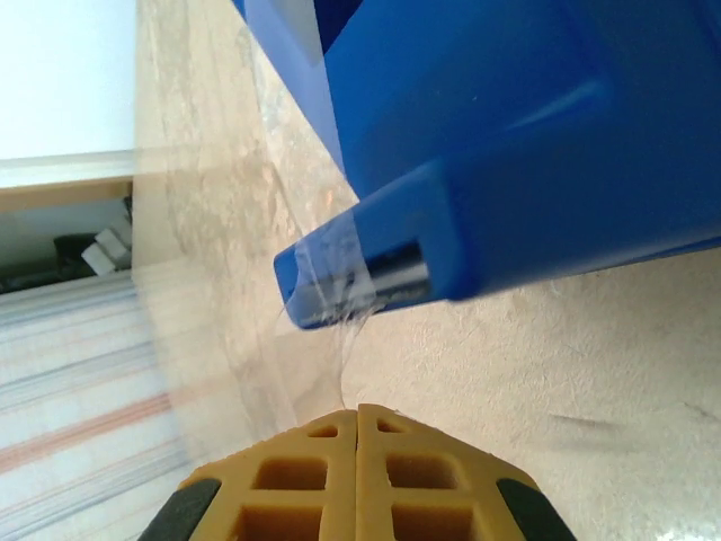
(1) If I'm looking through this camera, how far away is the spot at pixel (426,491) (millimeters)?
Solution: The camera is 61 mm from the spot at pixel (426,491).
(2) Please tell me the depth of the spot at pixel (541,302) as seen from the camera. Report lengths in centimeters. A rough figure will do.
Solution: I'd say 11 cm.
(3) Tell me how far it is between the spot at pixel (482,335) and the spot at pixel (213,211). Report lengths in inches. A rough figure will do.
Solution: Just about 10 in.
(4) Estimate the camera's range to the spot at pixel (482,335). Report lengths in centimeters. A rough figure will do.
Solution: 13 cm or so.
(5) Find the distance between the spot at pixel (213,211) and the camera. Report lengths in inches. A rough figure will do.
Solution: Roughly 13 in.
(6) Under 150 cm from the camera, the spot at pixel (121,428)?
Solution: yes
